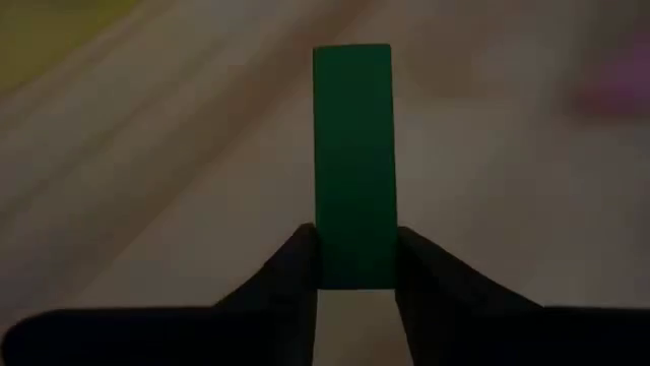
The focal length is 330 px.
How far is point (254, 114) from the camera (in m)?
0.162
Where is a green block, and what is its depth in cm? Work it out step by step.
Position in the image: (352, 89)
Edges: (352, 46), (357, 288)
Apparent size = sqrt((357 - 352)^2 + (288 - 46)^2) = 242 px
Actual size: about 7.3 cm
Distance from the camera = focal length * actual size / apparent size = 330 * 7.3 / 242 = 10.0 cm
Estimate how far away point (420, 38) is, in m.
0.177
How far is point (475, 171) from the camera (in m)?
0.160
